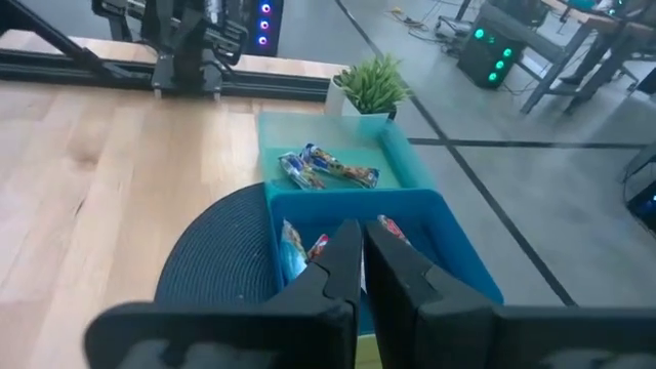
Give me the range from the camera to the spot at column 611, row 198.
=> ~2581 mm
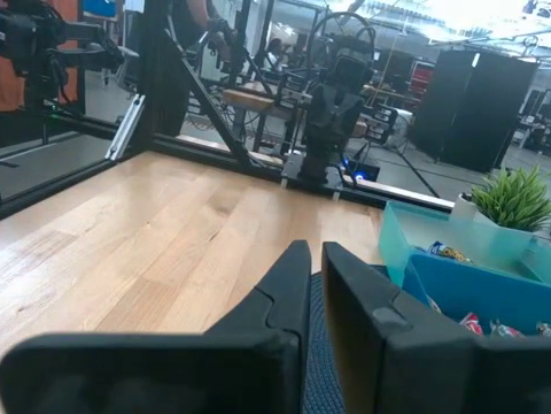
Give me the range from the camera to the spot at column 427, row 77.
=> ~4856 mm
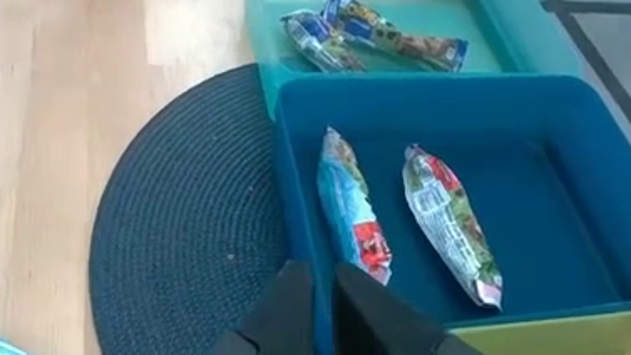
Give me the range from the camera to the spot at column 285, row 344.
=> ~70 mm
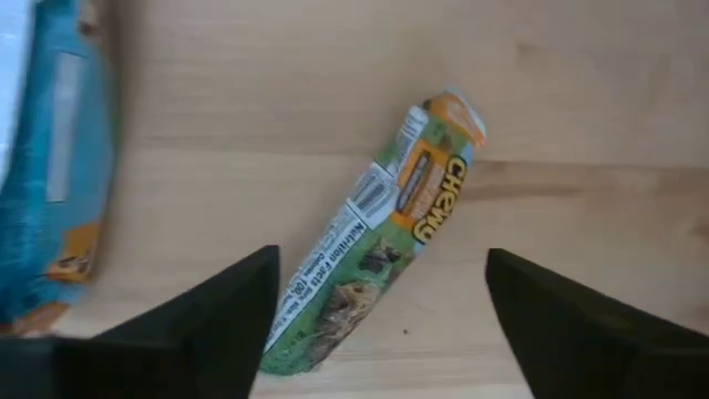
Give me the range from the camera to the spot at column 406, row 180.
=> ~132 mm
